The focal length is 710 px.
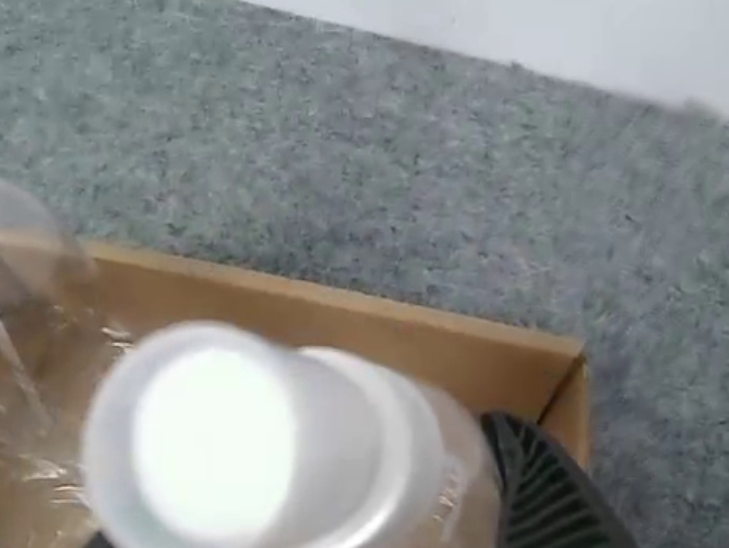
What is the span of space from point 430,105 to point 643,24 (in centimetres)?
9.8

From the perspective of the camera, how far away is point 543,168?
32.5 centimetres

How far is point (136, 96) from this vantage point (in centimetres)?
34.8

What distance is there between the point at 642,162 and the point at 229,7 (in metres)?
0.21

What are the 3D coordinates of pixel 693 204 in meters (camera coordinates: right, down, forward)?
(0.146, -0.031, 0.313)

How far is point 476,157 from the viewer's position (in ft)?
1.08

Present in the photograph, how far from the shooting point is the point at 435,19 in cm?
33.8

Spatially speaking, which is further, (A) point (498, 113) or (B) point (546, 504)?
(A) point (498, 113)

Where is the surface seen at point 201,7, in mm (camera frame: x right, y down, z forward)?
(-80, -131, 358)

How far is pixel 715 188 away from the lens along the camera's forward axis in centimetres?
31.5

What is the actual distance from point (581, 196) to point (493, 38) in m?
0.09

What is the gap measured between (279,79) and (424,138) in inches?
3.01

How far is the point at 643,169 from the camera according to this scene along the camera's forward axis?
32.2 cm

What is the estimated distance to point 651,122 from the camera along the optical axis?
329mm

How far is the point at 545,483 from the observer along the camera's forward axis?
0.11 meters

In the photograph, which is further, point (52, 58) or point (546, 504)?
point (52, 58)
